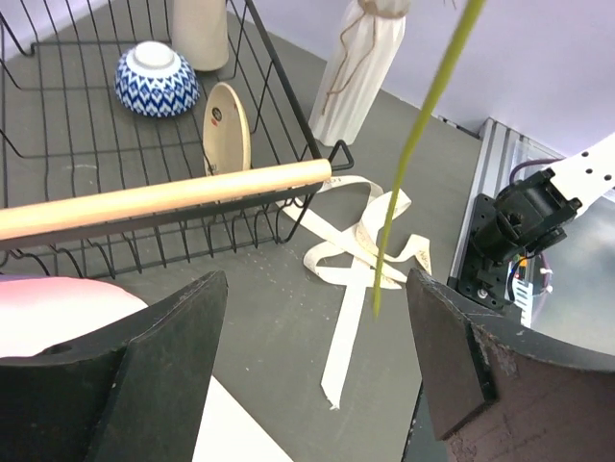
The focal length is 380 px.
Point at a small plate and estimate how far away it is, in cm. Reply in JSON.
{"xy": [225, 124], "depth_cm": 47.7}
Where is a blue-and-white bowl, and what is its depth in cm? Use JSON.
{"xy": [157, 84], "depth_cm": 49.4}
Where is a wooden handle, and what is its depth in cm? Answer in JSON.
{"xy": [56, 216], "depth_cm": 23.6}
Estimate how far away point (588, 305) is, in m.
0.565
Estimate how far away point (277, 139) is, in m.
0.580
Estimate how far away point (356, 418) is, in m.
0.408
